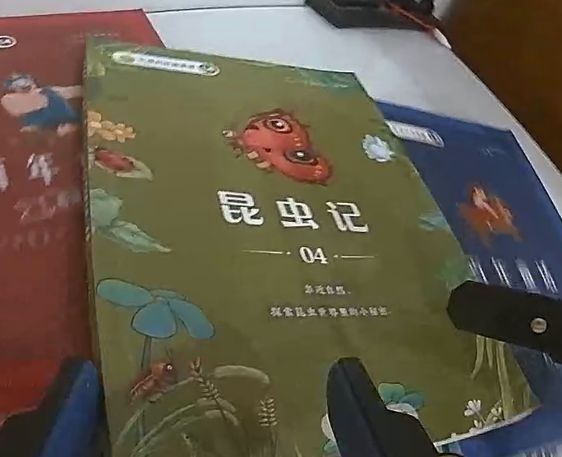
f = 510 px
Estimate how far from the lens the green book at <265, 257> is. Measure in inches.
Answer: 7.0
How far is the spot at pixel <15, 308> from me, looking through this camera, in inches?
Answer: 5.2
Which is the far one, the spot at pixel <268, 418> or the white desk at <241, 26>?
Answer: white desk at <241, 26>
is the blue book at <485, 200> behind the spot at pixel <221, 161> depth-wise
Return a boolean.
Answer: True
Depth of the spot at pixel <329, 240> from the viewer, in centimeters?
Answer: 19.6
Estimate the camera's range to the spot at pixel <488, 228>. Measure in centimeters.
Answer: 26.5
